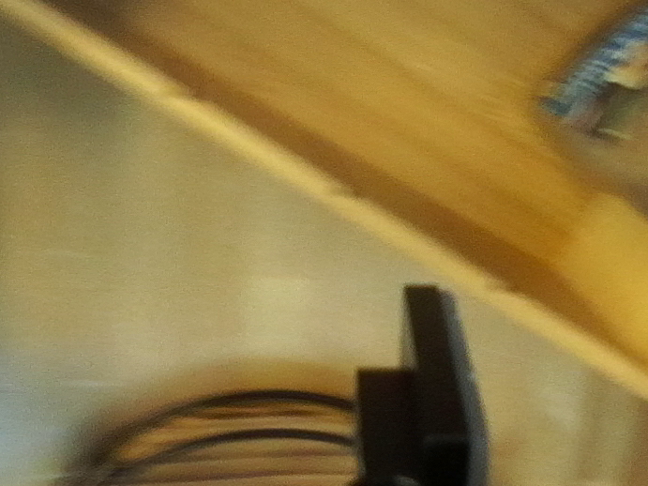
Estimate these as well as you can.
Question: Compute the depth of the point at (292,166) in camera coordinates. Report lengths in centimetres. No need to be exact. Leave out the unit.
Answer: 33

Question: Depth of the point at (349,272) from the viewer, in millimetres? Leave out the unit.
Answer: 445

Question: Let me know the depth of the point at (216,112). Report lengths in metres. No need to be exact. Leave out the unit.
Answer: 0.33

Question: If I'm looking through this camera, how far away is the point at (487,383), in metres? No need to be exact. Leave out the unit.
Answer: 0.47

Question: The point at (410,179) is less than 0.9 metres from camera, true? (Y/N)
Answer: Y

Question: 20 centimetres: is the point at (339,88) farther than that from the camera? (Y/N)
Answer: Y

